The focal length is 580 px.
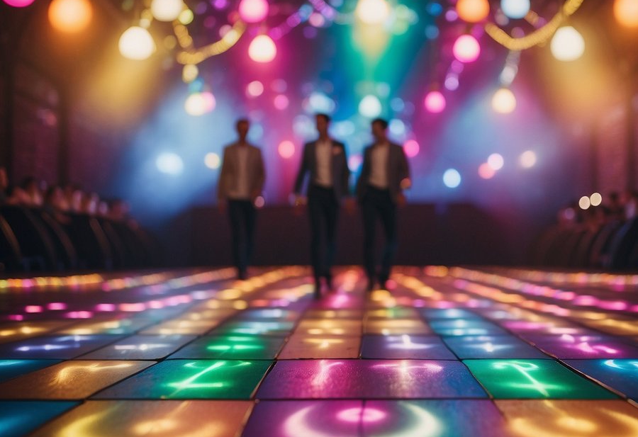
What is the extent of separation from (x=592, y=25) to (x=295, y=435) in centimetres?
1283

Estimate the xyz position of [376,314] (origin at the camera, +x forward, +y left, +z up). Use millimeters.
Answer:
(3536, -353, -581)

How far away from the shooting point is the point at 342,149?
5255 mm

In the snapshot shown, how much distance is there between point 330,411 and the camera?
4.72 feet

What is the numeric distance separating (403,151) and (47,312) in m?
3.20

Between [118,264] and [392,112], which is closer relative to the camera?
[118,264]

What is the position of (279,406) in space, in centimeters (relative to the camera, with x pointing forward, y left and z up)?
(150, 10, -48)

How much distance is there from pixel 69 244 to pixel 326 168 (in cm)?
513

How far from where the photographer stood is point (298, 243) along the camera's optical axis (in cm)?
1321

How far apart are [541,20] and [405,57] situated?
16.5 feet

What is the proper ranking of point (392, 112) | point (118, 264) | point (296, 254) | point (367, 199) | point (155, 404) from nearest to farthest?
point (155, 404), point (367, 199), point (118, 264), point (296, 254), point (392, 112)

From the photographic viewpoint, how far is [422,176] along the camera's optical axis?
61.5 ft

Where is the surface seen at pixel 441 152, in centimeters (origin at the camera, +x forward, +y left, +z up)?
(1819, -387, 209)

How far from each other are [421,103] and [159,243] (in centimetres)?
917

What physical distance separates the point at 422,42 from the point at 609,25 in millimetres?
5952

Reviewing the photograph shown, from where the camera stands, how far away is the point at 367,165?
5331 millimetres

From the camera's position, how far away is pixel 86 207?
10.1 metres

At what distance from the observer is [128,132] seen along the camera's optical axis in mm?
13370

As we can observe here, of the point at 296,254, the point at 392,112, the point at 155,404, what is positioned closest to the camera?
the point at 155,404

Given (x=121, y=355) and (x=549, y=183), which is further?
(x=549, y=183)

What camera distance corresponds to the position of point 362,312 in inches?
142

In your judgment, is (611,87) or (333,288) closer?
(333,288)

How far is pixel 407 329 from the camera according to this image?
9.43ft
